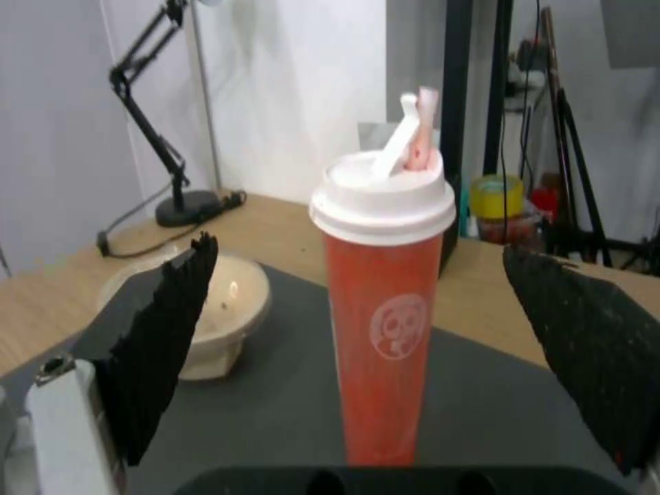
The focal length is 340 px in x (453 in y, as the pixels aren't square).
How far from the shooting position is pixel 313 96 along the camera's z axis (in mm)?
712

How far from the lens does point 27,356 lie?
439 mm

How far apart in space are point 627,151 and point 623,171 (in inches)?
3.66

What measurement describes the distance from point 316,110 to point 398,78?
0.178 metres

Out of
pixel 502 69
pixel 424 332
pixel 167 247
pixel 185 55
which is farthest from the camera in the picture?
pixel 502 69

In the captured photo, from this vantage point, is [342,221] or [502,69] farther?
[502,69]

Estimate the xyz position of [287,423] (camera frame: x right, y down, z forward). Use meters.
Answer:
(-0.043, 0.127, 0.322)

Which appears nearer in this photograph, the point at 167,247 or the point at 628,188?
the point at 167,247

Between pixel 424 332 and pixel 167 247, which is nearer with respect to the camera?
pixel 424 332

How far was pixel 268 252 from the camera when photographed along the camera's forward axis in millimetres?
607

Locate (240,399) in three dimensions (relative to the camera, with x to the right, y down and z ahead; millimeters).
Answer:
(-96, 119, 350)

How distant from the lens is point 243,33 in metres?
0.782

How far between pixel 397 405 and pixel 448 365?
0.514 feet

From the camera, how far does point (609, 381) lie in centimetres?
7.9

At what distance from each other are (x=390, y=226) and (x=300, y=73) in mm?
618

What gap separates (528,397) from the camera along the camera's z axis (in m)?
0.317

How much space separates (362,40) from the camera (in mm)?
620

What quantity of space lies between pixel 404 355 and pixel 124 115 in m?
1.207

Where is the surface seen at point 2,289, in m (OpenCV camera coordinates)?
(-0.585, 0.055, 0.588)

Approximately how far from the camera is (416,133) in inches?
7.83

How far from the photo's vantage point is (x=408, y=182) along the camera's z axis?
0.186 metres

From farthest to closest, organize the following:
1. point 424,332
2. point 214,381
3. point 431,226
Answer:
1. point 214,381
2. point 424,332
3. point 431,226

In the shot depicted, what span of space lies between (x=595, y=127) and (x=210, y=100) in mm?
2354
